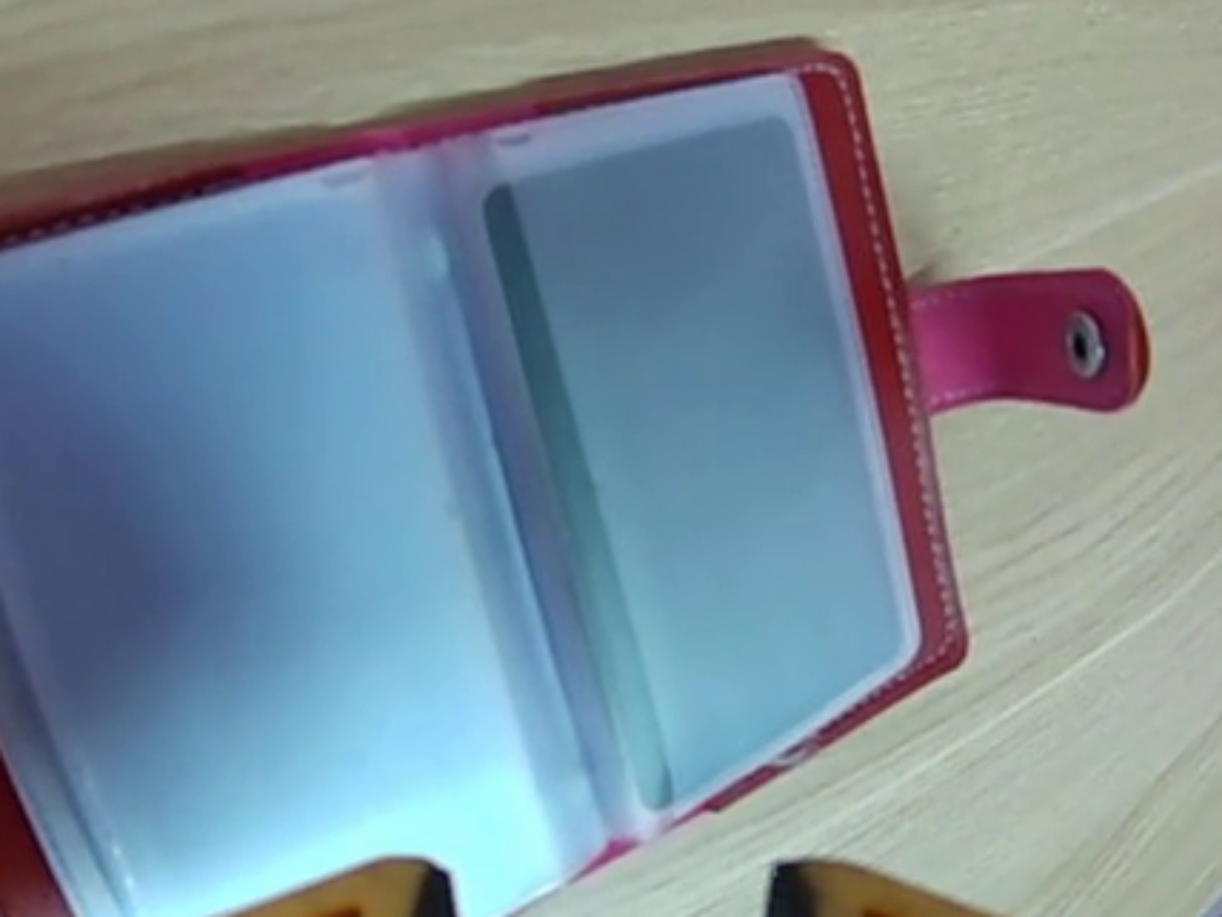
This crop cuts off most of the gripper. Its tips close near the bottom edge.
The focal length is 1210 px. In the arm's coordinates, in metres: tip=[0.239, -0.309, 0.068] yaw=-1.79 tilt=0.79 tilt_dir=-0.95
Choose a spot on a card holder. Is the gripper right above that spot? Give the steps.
Card holder: pixel (449, 487)
Going straight down, the gripper lands at: (368, 757)
Offset right in the picture ≈ 0.011 m
Offset up in the picture ≈ 0.032 m
Picture right, in the arm's axes = (cos(yaw), sin(yaw)) = (cos(-1.79), sin(-1.79)) = (-0.217, -0.976)
Picture up, in the arm's axes = (-sin(yaw), cos(yaw)) = (0.976, -0.217)
Move = offset right · picture right + offset up · picture up = 0.011 · (-0.217, -0.976) + 0.032 · (0.976, -0.217) = (0.029, -0.018) m
Goal = tip + move = (0.239, -0.309) + (0.029, -0.018) = (0.268, -0.327) m
Distance to move = √(0.029² + (-0.018)²) = 0.034 m
Lined up (within 0.02 m)? 0.034 ≥ 0.02, so no
